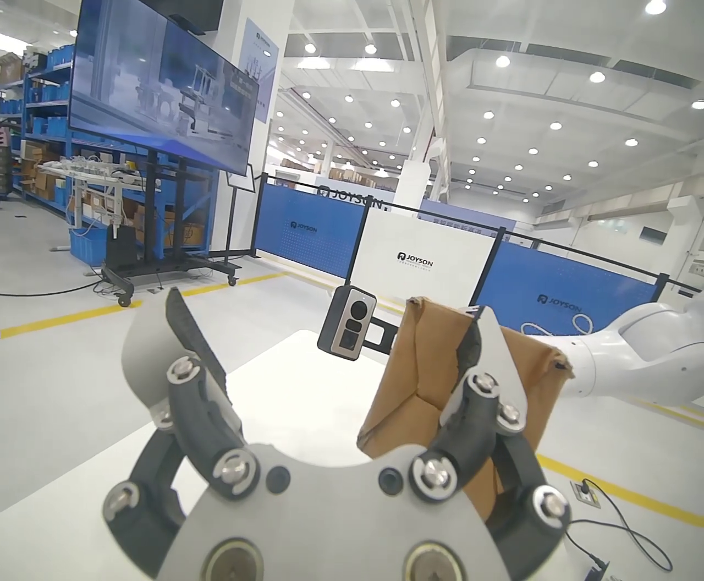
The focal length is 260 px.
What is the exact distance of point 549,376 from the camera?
12.8cm

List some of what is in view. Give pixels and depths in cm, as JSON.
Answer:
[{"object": "carton", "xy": [412, 374], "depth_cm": 15.4}]

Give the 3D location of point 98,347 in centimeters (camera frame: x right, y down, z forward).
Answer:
(-122.8, 26.8, 129.4)

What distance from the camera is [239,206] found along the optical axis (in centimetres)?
324.2

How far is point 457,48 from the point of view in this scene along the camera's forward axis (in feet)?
12.587

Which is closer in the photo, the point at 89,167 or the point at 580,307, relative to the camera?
the point at 89,167

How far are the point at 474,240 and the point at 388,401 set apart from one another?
285.4cm

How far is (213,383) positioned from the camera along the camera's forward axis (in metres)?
0.079

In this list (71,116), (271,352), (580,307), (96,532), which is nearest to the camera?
(96,532)

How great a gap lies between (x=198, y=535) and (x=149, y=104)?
226.2cm

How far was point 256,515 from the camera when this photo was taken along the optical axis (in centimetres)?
5.2

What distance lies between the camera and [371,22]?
138.10 inches

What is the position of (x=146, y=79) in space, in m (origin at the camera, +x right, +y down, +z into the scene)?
(-1.157, -1.312, 1.480)

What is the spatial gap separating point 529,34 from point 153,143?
471.0 centimetres

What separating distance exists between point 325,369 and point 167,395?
0.530m

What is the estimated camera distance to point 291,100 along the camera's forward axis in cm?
485.3

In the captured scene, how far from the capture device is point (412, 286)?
9.672 ft

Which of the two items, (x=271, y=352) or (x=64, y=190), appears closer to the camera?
(x=271, y=352)
